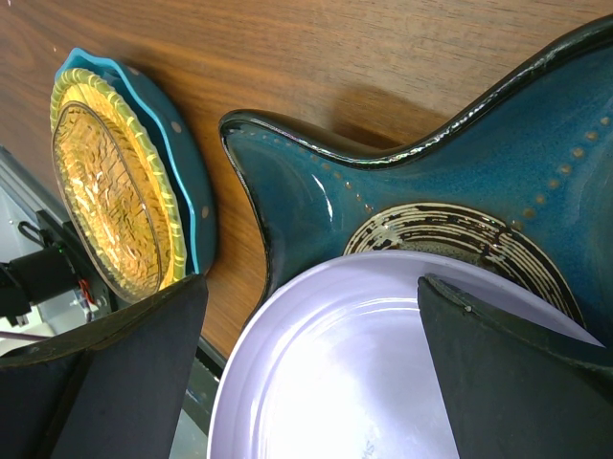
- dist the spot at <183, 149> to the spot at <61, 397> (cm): 18
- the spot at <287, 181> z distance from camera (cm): 16
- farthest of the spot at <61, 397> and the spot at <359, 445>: spot at <359, 445>
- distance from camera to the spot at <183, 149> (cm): 22
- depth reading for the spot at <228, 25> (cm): 19
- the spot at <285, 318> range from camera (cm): 18
